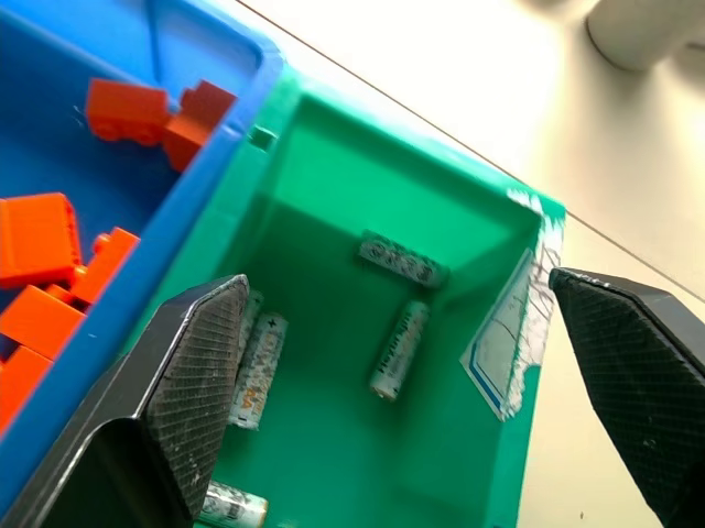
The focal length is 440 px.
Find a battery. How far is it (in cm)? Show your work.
Pixel: (398, 354)
Opposite edges: (380, 395), (420, 303)
Size in the image = √((420 - 380)² + (395 - 303)²) = 100 px
Real size ≈ 4.9 cm
Distance = focal length · real size / size in the image = 440 · 4.9 / 100 = 21.6 cm
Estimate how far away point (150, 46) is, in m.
0.187
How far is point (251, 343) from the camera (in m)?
0.183
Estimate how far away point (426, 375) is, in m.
0.200
